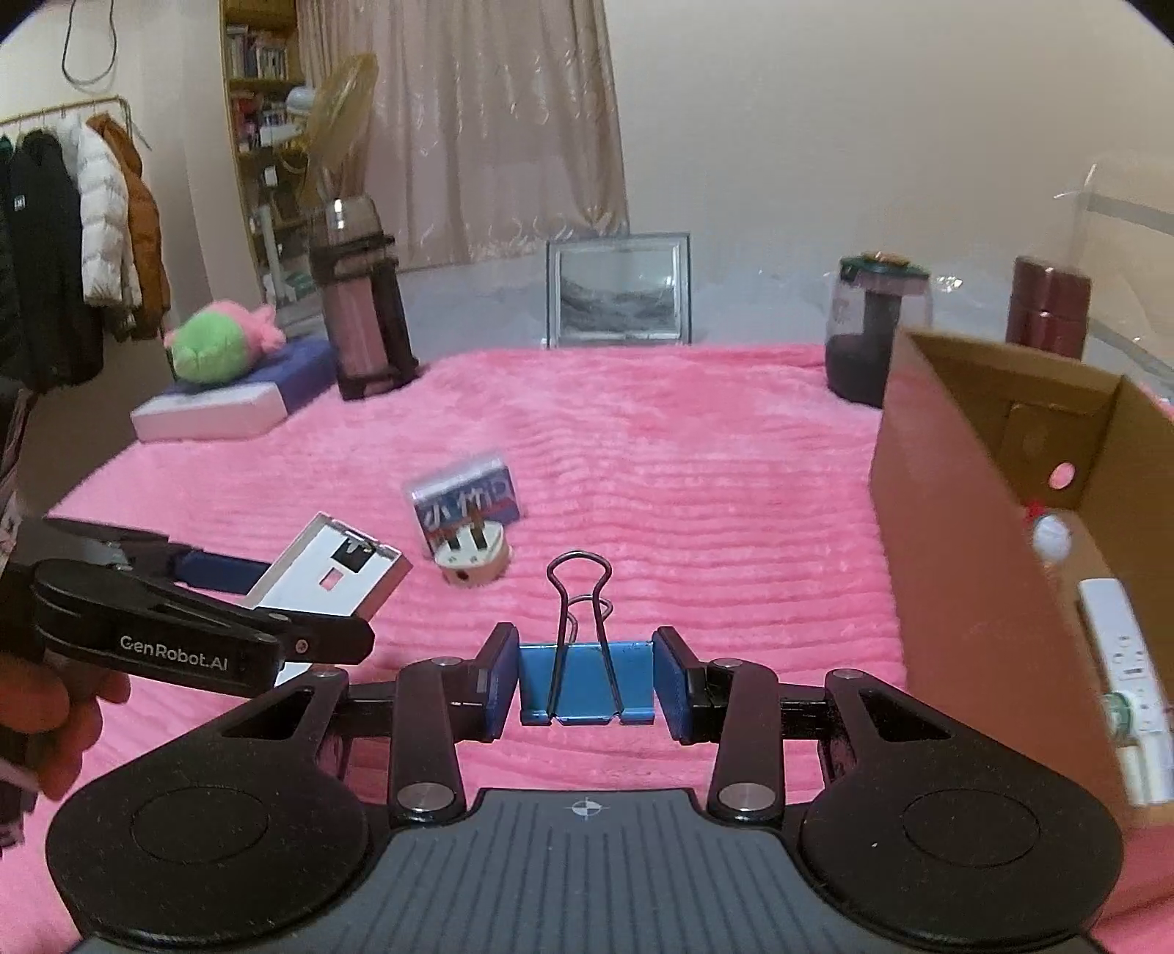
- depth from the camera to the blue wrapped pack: 392 millimetres
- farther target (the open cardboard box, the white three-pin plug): the white three-pin plug
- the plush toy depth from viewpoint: 681 millimetres
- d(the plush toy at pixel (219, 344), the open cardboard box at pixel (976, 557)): 914 millimetres
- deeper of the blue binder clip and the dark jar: the dark jar
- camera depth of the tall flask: 677 millimetres
